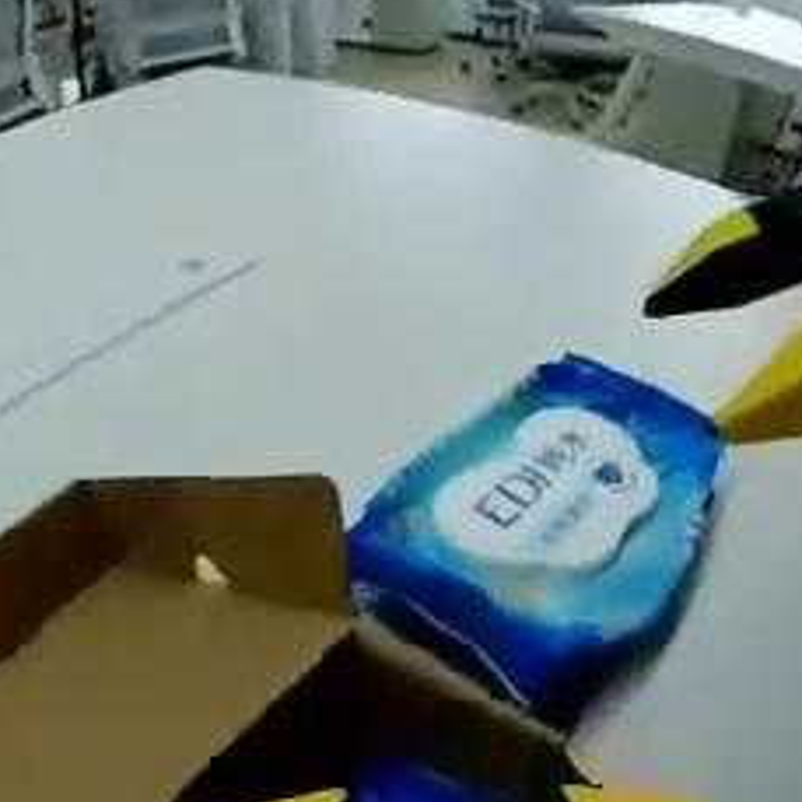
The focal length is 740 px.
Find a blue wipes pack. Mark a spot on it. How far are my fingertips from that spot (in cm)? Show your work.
Where the fingertips would meet: pixel (445, 753), depth: about 12.4 cm
Blue wipes pack: pixel (530, 548), depth: about 28.3 cm
Forward = object depth - fingertip depth = 28.3 - 12.4 = 15.9 cm
Right of the fingertips: about 3.0 cm
Down from the fingertips: about -2.0 cm
Distance = sqrt(forward^2 + right^2 + down^2) = sqrt(15.9^2 + 3.0^2 + (-2.0)^2) = 16.3 cm
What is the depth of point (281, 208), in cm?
58.4
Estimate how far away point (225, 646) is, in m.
0.198
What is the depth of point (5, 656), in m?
0.241
